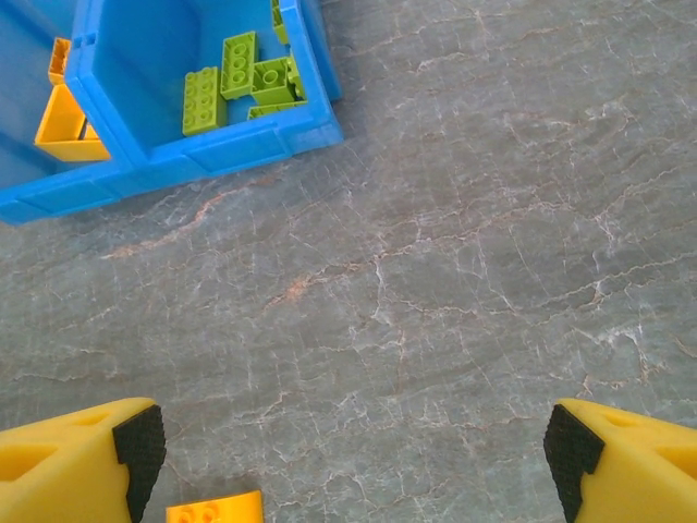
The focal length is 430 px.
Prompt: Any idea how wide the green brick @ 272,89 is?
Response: Side to side, the width of the green brick @ 272,89 is about 0.032 m.

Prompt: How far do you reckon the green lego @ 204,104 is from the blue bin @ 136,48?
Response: Taking depth into account, the green lego @ 204,104 and the blue bin @ 136,48 are 0.061 m apart.

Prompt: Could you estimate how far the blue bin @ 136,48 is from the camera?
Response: Along the camera's viewing axis, the blue bin @ 136,48 is 0.322 m out.

